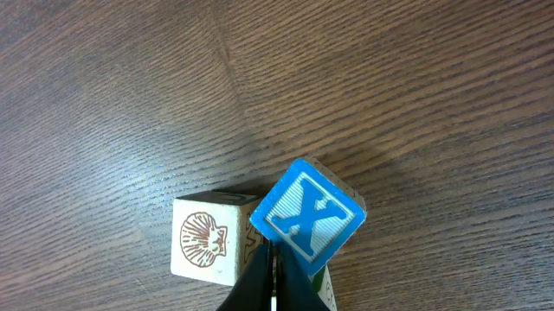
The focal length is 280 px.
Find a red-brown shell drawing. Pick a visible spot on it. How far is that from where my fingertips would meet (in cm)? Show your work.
Where the fingertips would meet: pixel (273, 257), depth ≈ 9.5 cm
Red-brown shell drawing: pixel (202, 236), depth ≈ 10.5 cm
Ahead = object depth - fingertip depth = 10.5 - 9.5 = 1.0 cm
Right of the fingertips ≈ -2.7 cm
Down from the fingertips ≈ -0.4 cm
Distance = √(ahead² + right² + down²) = √(1.0² + (-2.7)² + (-0.4)²) = 2.9 cm
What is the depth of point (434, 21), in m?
0.110
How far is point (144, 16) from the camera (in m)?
0.149
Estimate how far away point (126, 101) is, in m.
0.152
